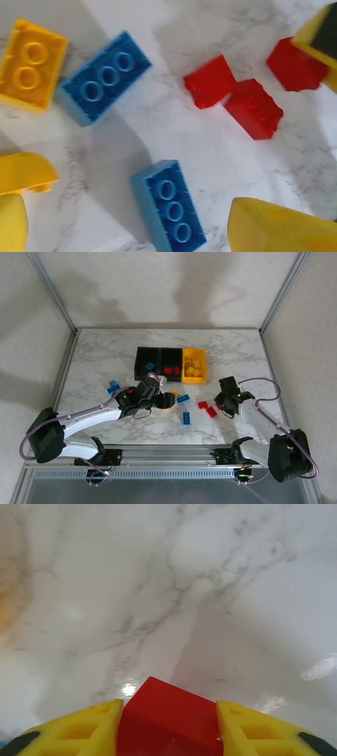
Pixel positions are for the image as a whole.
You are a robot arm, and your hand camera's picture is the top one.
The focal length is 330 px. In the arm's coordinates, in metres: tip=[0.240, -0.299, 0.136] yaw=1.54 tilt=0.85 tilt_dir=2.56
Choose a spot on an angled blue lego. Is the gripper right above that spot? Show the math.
Angled blue lego: pixel (104, 77)
Spot straight below the gripper: (36, 192)
Error right in the image ≈ 0.042 m
Error up in the image ≈ 0.072 m
Image right, in the arm's axes = (cos(yaw), sin(yaw)) = (cos(1.54), sin(1.54)) = (0.031, 1.000)
Image up, in the arm's axes = (-sin(yaw), cos(yaw)) = (-1.000, 0.031)
Move = error right × image right + error up × image up = 0.042 × (0.031, 1.000) + 0.072 × (-1.000, 0.031) = (-0.071, 0.044) m
Target = tip + move = (0.240, -0.299) + (-0.071, 0.044) = (0.169, -0.255) m
Length of the move = √((-0.071)² + 0.044²) = 0.084 m
Lined up (within 0.02 m)? 0.084 ≥ 0.02, so no
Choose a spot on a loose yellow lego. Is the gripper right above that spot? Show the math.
Loose yellow lego: pixel (29, 65)
Spot straight below the gripper: (36, 192)
Error right in the image ≈ -0.007 m
Error up in the image ≈ 0.072 m
Image right, in the arm's axes = (cos(yaw), sin(yaw)) = (cos(1.54), sin(1.54)) = (0.031, 1.000)
Image up, in the arm's axes = (-sin(yaw), cos(yaw)) = (-1.000, 0.031)
Move = error right × image right + error up × image up = -0.007 × (0.031, 1.000) + 0.072 × (-1.000, 0.031) = (-0.072, -0.005) m
Target = tip + move = (0.240, -0.299) + (-0.072, -0.005) = (0.168, -0.304) m
Length of the move = √((-0.072)² + (-0.005)²) = 0.072 m
Lined up (within 0.02 m)? 0.072 ≥ 0.02, so no
